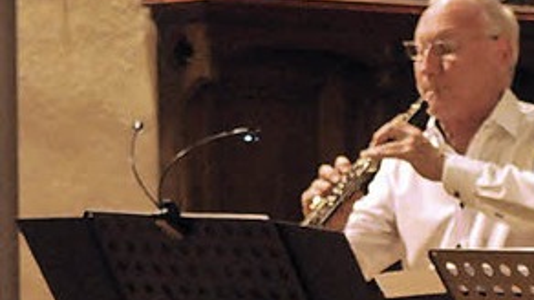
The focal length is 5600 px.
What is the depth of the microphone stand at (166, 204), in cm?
998.6
